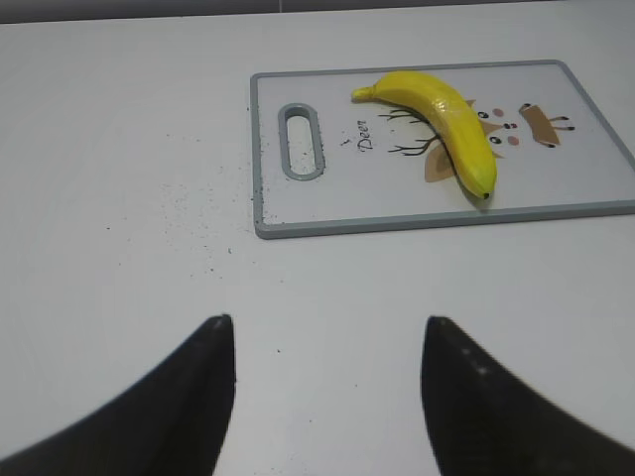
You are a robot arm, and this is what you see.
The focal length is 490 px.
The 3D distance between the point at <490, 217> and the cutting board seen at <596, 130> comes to 168 mm.
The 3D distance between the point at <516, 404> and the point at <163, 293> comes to 340 mm.
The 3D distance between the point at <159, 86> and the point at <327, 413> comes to 407 mm.
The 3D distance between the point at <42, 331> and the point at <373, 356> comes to 244 mm.
